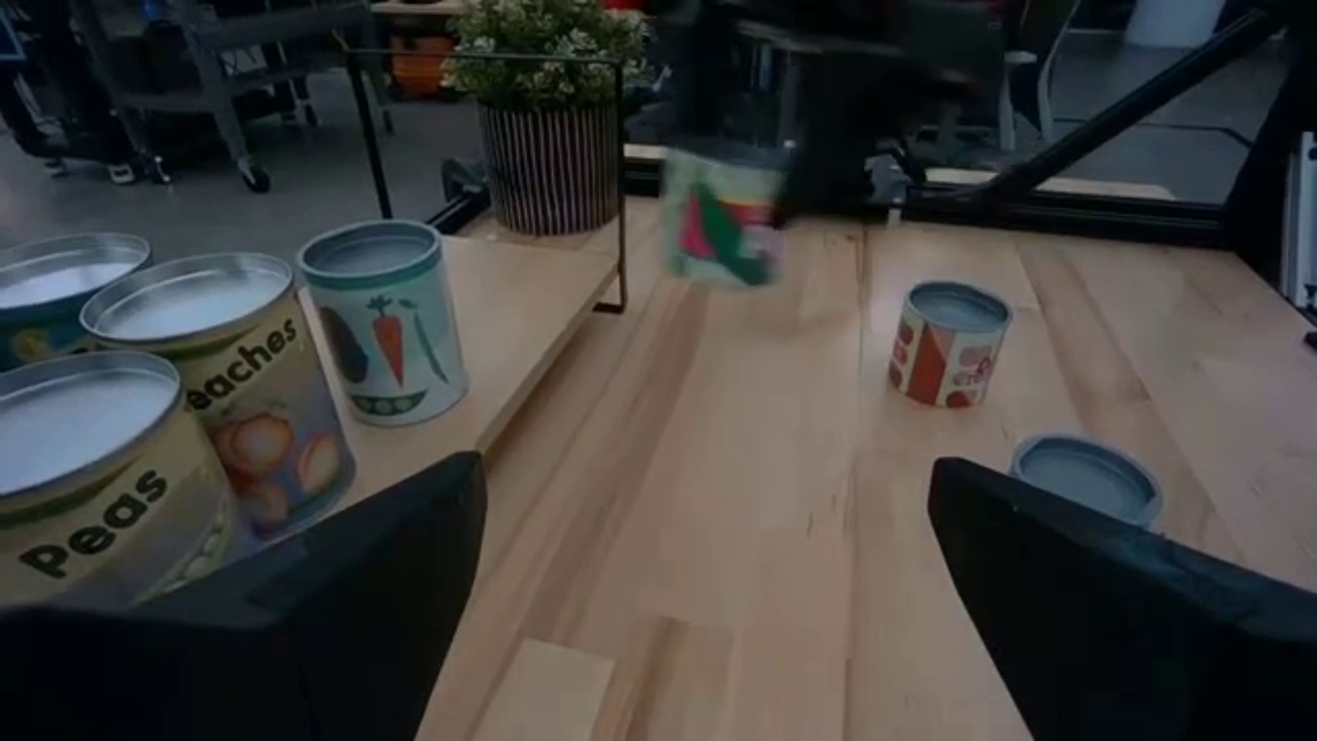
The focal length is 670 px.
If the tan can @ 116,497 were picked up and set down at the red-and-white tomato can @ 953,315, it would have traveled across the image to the right.
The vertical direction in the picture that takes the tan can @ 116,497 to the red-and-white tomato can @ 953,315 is up.
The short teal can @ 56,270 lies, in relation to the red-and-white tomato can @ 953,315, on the left side of it in the image.
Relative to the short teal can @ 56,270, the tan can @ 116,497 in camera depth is closer.
